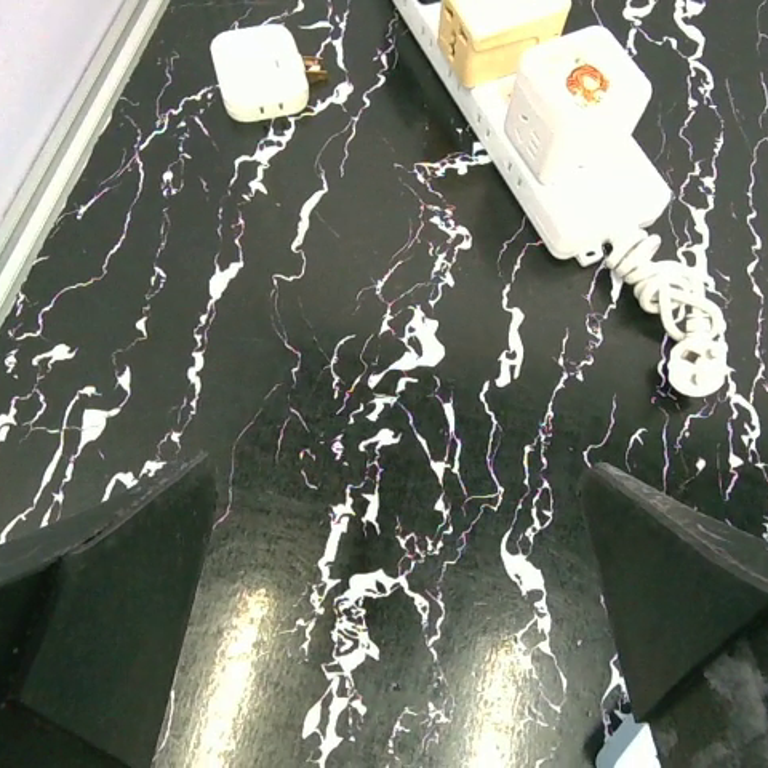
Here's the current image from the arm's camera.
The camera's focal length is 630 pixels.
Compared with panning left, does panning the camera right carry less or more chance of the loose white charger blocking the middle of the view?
less

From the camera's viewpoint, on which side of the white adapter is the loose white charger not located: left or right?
right

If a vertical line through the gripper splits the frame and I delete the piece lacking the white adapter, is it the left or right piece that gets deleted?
left

